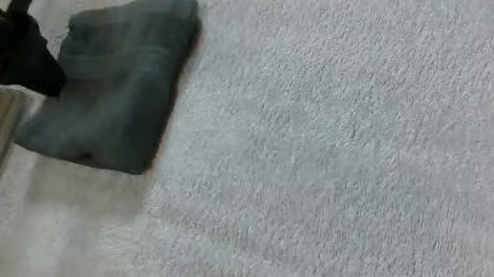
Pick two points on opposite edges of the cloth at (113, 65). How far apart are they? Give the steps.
True size ≈ 14.8 cm
Opposite edges: (80, 161), (137, 0)
Size in the image = sqrt((137 - 80)^2 + (161 - 0)^2) = 171 px
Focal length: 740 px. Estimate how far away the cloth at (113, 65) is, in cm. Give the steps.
Depth = focal length * true size / size in the image = 740 * 14.8 / 171 = 64.0 cm
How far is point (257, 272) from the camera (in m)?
0.50
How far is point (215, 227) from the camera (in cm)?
53.6
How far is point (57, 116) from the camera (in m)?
0.66
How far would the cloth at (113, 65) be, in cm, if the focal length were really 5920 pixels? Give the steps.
Depth = focal length * true size / size in the image = 5920 * 14.8 / 171 = 512.4 cm
